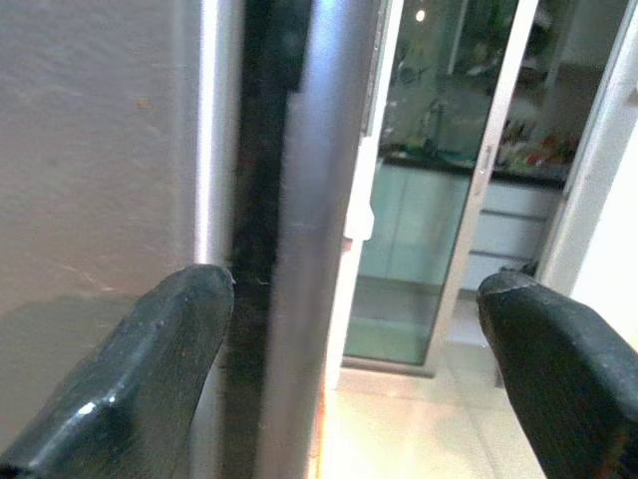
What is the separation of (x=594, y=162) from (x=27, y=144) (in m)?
1.381

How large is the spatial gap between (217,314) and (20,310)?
61 millimetres

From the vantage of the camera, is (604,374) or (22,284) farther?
(22,284)

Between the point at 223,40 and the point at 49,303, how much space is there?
8.3 cm

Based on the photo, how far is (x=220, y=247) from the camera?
0.353 feet

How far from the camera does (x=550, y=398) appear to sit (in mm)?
71

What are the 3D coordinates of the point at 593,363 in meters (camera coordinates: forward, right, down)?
(0.062, 0.042, 0.019)

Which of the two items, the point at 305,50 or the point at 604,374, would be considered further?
the point at 305,50

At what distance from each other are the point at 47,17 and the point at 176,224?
0.050 metres

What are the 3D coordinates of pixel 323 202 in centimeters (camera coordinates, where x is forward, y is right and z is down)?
(10.6, 0.1, -1.0)

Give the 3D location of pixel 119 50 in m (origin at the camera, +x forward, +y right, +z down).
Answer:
(0.085, -0.042, -0.040)

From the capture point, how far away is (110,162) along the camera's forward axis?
0.093m

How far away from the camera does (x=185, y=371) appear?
0.075 metres

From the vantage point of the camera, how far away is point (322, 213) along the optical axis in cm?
10.7

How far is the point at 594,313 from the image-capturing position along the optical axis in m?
0.073

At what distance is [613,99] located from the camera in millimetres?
1115

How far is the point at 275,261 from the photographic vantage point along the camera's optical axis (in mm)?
110

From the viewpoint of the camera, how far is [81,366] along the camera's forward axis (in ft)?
0.200

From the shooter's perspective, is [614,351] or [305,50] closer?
[614,351]

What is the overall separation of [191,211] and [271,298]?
3.3cm

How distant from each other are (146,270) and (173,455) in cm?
5.0
